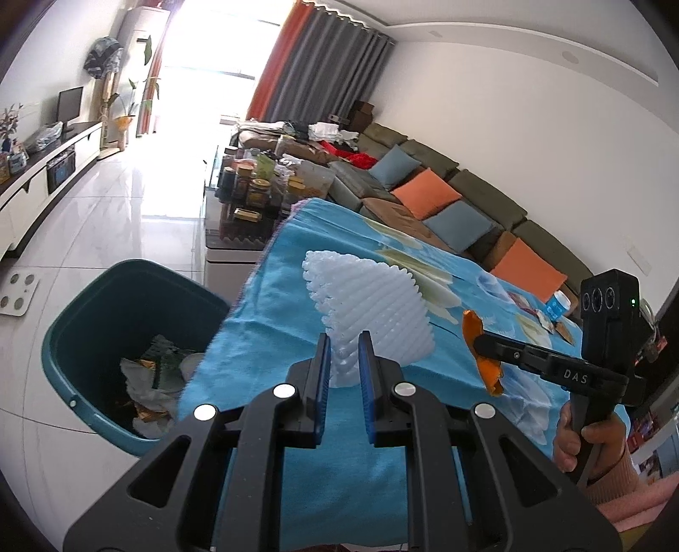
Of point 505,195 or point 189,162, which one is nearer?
point 505,195

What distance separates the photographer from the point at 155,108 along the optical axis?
6.859 feet

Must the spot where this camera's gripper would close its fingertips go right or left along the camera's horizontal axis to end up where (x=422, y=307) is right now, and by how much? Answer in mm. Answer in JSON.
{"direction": "right", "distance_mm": 62}

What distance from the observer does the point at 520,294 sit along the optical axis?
506 millimetres

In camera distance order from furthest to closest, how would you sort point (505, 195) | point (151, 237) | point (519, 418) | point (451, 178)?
point (451, 178), point (505, 195), point (151, 237), point (519, 418)

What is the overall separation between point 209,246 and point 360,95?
3325mm

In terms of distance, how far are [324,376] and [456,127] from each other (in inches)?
100.55

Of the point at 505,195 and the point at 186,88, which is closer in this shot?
the point at 505,195

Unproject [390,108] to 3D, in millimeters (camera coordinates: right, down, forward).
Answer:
(581, -2020, 2703)

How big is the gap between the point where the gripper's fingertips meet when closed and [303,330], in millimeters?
82

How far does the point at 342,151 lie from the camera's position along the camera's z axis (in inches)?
92.59

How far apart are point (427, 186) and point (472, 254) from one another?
62.1 centimetres

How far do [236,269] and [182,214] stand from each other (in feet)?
3.430

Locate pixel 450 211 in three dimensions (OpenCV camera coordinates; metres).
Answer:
(0.729, -0.418, 1.637)

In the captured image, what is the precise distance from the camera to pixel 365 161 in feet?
7.563

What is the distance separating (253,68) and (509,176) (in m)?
3.387

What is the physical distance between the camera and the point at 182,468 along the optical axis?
0.041m

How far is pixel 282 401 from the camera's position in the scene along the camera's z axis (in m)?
0.072

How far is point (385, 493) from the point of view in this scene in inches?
4.70

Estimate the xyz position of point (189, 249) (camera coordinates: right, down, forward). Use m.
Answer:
(-0.834, -0.132, 1.244)

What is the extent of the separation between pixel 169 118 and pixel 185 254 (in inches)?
112.62

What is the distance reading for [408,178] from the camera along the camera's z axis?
2.046 meters

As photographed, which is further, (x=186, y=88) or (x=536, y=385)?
(x=186, y=88)

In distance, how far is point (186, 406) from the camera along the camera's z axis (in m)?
0.124

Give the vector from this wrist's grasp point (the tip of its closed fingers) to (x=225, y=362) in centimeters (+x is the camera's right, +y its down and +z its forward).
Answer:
(-8.0, 2.6, 2.7)

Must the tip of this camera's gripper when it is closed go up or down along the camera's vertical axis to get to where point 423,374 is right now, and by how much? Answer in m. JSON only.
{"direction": "down", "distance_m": 0.056}

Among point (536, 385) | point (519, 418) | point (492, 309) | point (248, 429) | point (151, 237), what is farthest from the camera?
point (151, 237)
